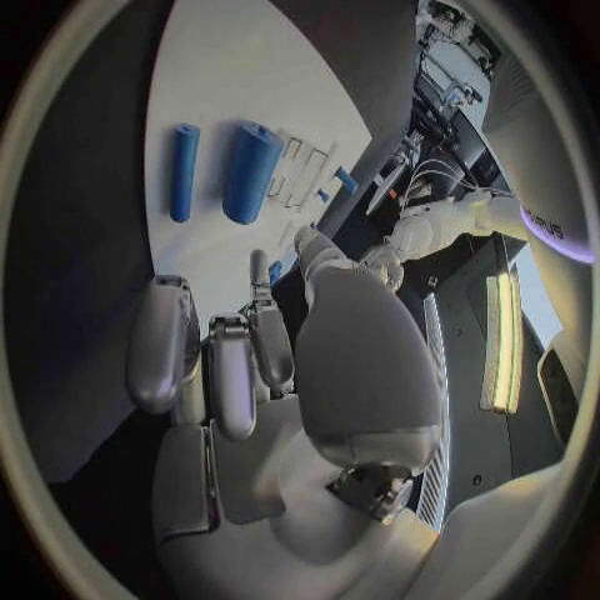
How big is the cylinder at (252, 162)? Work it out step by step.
True size ≈ 6.1 cm
Edges: (233, 221), (264, 128)
Apparent size = √((264 - 233)² + (221 - 128)²) = 98 px
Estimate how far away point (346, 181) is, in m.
0.25
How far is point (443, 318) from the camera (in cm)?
202.5
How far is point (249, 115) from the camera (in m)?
0.09
